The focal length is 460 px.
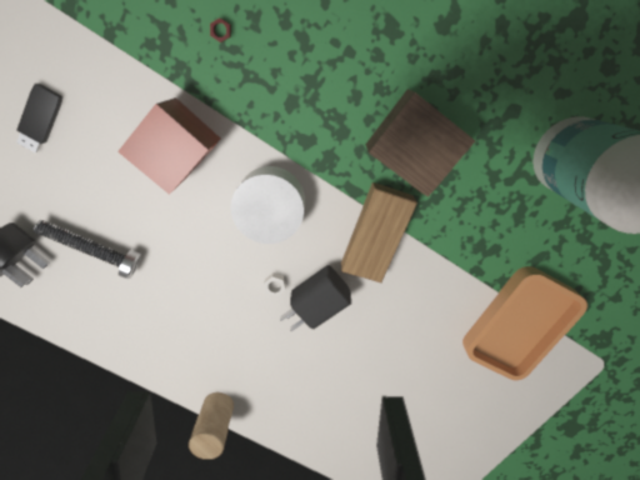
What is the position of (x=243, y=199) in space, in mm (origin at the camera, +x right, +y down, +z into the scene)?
(-55, -29, 327)

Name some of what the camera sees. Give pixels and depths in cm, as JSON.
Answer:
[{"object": "nut", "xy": [270, 288], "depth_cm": 38.0}, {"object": "cube", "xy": [169, 144], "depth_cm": 29.7}, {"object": "bottle", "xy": [594, 169], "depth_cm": 26.6}, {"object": "plug", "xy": [318, 299], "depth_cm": 35.3}, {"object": "bolt", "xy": [90, 248], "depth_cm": 35.5}, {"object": "block", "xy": [378, 233], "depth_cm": 34.3}]

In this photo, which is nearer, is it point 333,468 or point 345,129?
point 345,129

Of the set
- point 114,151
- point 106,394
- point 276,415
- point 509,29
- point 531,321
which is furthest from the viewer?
point 106,394

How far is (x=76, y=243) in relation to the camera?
1.157 ft

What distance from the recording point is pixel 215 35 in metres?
0.305

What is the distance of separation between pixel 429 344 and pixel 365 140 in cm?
18.9

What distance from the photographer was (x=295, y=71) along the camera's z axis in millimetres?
319

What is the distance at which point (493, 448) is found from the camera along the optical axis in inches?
17.71

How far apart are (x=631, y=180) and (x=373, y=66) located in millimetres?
172

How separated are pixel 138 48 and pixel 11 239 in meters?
0.170

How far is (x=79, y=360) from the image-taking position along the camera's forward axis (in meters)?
0.764

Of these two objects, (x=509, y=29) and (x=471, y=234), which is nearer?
(x=509, y=29)

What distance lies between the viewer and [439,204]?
35.5cm

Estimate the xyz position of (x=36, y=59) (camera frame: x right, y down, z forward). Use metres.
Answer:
(-0.196, -0.125, 0.317)

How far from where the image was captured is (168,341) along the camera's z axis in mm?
406

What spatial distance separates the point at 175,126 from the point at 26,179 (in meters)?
0.146

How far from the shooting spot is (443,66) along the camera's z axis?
1.039 ft
